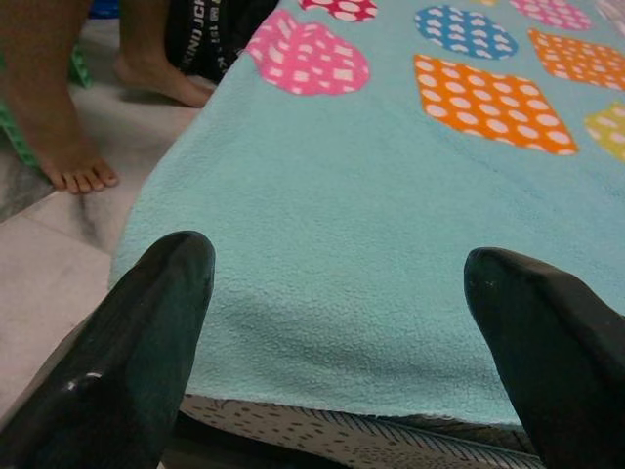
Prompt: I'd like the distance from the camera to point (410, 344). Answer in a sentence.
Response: Measured from the camera, point (410, 344) is 7.9 in away.

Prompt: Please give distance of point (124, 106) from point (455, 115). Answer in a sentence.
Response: In the real scene, point (124, 106) and point (455, 115) are separated by 32.7 in, point to point.

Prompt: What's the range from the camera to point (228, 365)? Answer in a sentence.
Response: From where the picture was taken, point (228, 365) is about 7.5 in away.

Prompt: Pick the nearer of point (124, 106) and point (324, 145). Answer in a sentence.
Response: Out of point (124, 106) and point (324, 145), closest to the camera is point (324, 145).

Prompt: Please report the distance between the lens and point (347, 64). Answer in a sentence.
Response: Point (347, 64) has a depth from the camera of 14.5 in.

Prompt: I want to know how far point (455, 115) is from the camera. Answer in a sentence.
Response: Point (455, 115) appears at a camera distance of 13.6 in.

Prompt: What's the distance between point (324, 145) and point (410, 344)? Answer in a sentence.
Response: The Euclidean distance from point (324, 145) to point (410, 344) measures 5.9 in.

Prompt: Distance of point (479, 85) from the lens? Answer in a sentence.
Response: The camera sees point (479, 85) at a depth of 15.7 in.

